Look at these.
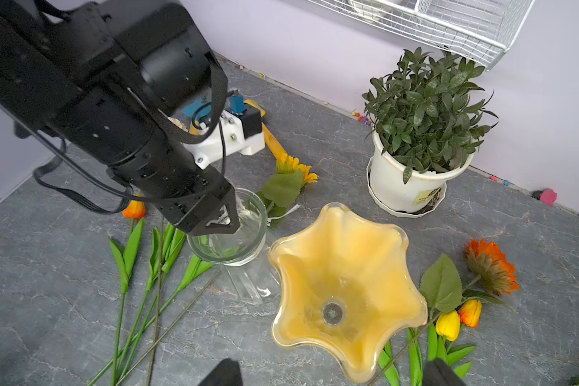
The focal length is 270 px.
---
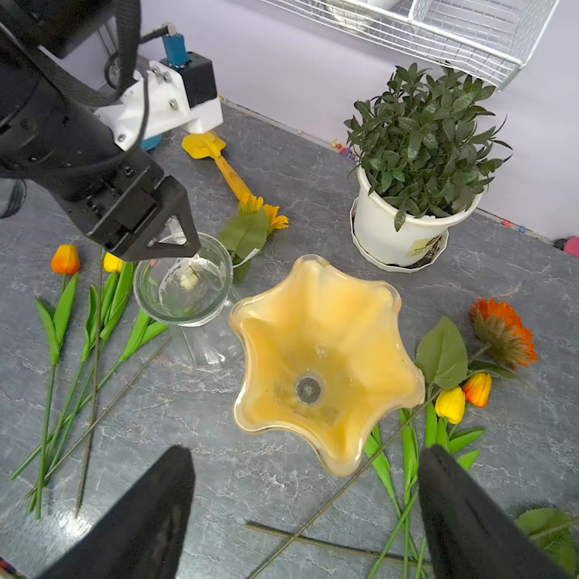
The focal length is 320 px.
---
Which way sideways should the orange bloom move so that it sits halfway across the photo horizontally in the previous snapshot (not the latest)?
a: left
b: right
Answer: a
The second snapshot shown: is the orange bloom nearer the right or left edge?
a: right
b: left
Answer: a
